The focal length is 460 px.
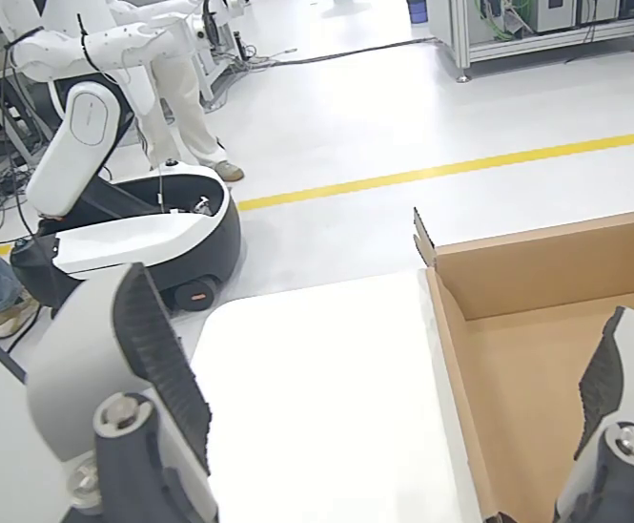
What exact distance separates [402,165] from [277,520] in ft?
6.603

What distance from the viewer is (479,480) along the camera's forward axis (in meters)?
0.222

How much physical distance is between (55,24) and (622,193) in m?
1.869

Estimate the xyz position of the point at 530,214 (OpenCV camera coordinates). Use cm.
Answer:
(80.4, -18.2, 164.8)

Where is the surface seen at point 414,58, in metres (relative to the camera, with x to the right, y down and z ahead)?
(0.714, -1.493, 3.360)

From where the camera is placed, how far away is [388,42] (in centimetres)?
378.9

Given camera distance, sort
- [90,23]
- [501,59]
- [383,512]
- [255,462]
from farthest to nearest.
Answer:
[501,59], [90,23], [255,462], [383,512]

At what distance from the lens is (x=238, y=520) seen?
31.5 centimetres

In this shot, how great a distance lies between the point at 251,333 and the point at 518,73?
2.877 metres

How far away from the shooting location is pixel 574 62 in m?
2.651

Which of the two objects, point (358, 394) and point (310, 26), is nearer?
point (358, 394)

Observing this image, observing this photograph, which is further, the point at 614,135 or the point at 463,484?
the point at 614,135

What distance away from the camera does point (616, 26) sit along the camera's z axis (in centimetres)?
260.6

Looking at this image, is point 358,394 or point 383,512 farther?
point 358,394

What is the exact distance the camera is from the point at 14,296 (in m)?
1.787

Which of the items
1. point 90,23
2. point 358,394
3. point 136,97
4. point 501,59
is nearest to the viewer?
point 358,394

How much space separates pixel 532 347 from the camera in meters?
0.356

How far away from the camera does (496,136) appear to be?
2.163 m

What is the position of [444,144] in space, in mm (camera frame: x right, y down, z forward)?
(630, -579, 2229)

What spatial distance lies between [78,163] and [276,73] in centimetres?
264.0

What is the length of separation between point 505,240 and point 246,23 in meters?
5.188

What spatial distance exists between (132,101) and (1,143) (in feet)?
9.435

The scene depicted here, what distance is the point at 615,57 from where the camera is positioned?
2.597 meters
